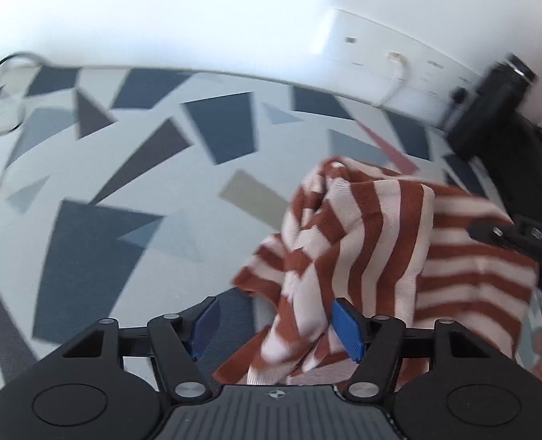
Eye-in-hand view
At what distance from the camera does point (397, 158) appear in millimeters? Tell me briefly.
Maybe 425 millimeters.
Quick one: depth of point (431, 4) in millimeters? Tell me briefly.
The camera is 329 millimeters from point (431, 4).
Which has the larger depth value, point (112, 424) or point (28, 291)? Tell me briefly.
I'd go with point (28, 291).
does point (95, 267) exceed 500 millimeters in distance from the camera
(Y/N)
N
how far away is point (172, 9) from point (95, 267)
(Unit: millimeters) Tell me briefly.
roughly 372 millimeters
